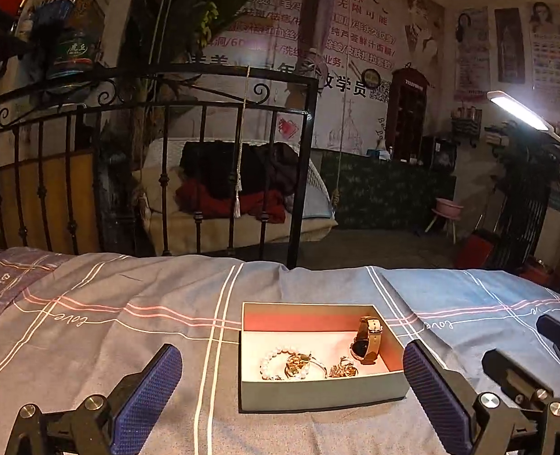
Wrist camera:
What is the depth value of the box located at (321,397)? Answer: approximately 0.8 ft
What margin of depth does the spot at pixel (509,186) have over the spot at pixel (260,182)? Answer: approximately 1.4 ft
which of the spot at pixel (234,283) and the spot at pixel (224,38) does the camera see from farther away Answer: the spot at pixel (224,38)
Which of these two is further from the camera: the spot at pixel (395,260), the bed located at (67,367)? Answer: the spot at pixel (395,260)
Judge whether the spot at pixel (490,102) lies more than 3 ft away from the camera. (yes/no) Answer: yes
